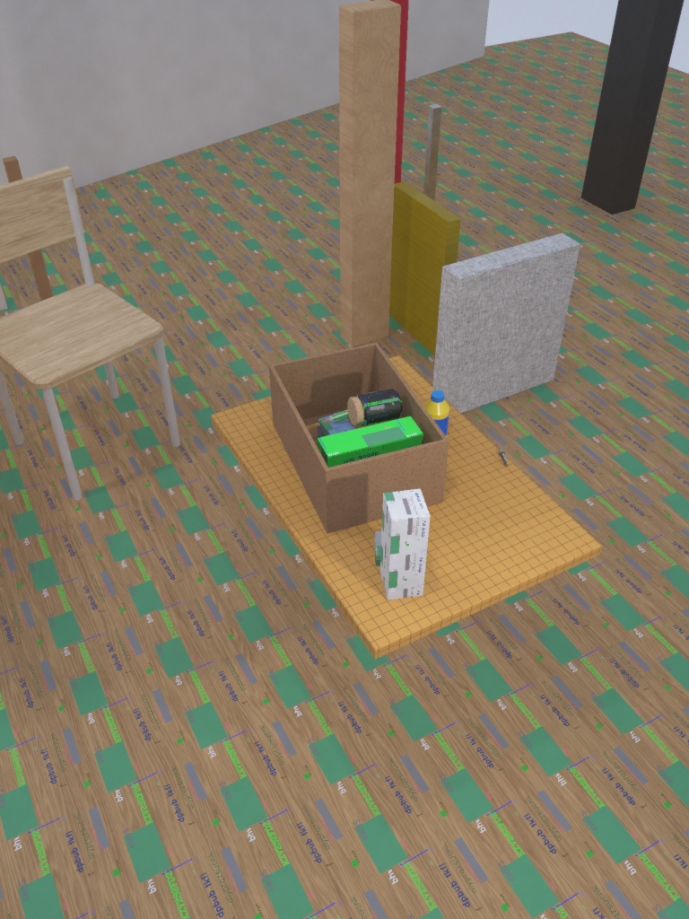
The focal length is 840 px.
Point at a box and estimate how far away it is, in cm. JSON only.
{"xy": [404, 543], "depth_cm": 148.9}
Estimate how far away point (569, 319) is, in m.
3.483
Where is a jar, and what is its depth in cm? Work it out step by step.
Pixel: (374, 407)
Edges: (348, 412), (401, 403)
Size in the image = √((401 - 348)² + (412 - 403)²) = 54 px
Actual size ≈ 11.4 cm
Distance from the camera = focal length · actual size / size in the image = 840 · 11.4 / 54 = 177.3 cm
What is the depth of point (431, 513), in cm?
175.9
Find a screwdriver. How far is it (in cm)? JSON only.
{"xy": [332, 419], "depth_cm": 185.0}
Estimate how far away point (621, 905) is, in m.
1.748
